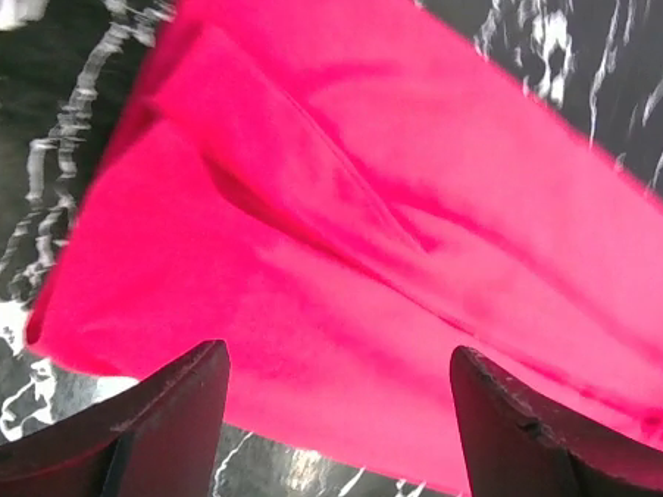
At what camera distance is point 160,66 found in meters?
0.22

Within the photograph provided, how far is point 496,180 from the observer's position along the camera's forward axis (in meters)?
0.30

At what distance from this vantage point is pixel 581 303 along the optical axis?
1.121ft

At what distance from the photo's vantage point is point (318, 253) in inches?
10.14

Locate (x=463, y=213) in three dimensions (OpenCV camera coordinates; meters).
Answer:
(0.068, -0.017, 0.293)

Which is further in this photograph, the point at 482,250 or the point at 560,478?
the point at 482,250

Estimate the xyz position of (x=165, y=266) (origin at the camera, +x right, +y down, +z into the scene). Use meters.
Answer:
(-0.066, 0.008, 0.231)

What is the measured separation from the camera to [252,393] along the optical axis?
25.5 centimetres

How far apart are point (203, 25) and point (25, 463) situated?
7.62 inches

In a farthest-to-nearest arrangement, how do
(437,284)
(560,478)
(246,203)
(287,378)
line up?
(437,284), (287,378), (246,203), (560,478)

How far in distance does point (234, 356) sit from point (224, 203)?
0.07 meters

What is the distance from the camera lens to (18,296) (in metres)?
0.21

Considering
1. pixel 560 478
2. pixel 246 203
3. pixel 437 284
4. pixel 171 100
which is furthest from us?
pixel 437 284

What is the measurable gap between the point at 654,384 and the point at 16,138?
39.1 centimetres

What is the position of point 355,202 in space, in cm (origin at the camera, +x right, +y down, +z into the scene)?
(1.1, -2.0, 25.7)

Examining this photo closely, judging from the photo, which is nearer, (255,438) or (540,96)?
(255,438)

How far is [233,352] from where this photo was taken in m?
0.25

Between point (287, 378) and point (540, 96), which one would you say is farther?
point (540, 96)

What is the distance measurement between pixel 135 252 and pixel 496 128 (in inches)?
7.32

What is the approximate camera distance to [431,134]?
27.8 cm

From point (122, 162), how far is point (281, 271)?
0.08 m

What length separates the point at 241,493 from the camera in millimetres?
265

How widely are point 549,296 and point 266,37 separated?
0.20 metres
